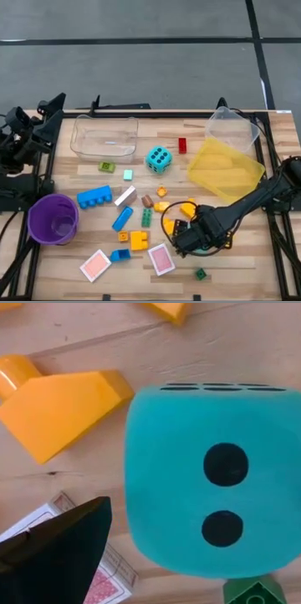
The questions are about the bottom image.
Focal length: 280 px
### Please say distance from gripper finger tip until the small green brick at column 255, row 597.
5.2 inches from the fingertips.

